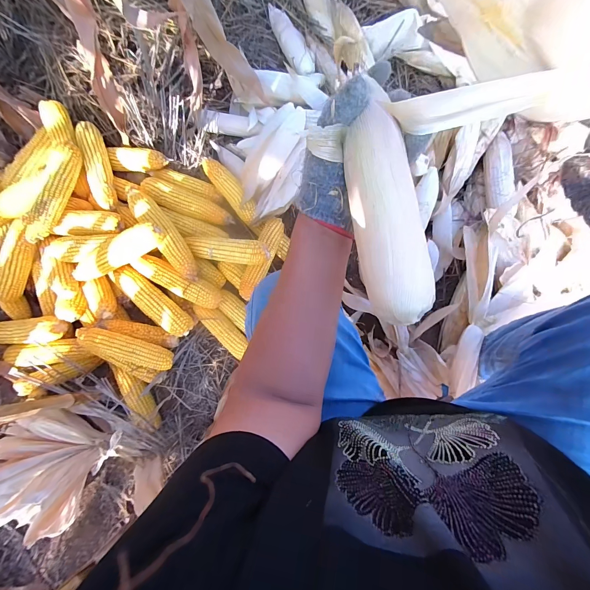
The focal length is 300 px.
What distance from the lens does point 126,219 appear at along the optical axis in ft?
2.49

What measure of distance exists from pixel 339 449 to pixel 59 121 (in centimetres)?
90.2

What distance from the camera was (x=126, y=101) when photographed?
2.276ft

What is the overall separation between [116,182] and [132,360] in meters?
0.44

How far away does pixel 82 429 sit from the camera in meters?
0.67

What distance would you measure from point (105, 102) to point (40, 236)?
1.069 ft

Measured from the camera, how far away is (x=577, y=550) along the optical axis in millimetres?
150

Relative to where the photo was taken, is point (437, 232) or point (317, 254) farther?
point (437, 232)

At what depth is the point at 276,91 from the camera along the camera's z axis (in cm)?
79.4

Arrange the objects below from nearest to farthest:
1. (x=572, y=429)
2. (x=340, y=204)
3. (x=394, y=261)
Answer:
1. (x=394, y=261)
2. (x=340, y=204)
3. (x=572, y=429)

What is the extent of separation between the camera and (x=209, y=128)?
2.731 feet

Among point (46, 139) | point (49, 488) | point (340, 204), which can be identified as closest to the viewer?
point (340, 204)

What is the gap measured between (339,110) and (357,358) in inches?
11.59

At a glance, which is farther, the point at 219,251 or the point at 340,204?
the point at 219,251

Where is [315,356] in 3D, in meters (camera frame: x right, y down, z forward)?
(0.022, 0.066, 0.325)

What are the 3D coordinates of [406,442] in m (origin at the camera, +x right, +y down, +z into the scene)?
(0.109, 0.143, 0.296)

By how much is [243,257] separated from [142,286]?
240 mm

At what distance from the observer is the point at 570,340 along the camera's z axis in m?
0.40

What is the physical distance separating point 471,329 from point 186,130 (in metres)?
0.84

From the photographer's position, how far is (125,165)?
77.8cm

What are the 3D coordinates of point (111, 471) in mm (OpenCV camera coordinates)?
(-459, 441, 760)

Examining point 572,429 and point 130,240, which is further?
point 130,240

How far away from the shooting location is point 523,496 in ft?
0.61
